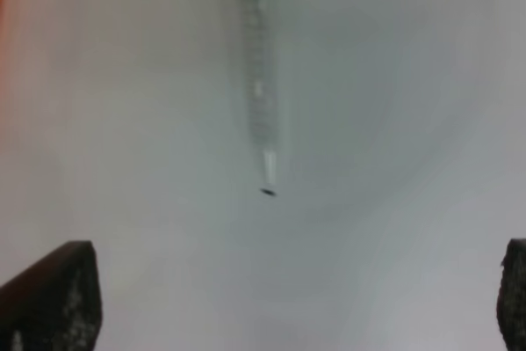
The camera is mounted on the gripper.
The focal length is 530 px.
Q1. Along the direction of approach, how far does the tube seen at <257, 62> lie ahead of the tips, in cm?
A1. 17

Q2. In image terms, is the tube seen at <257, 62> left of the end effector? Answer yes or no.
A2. Yes.

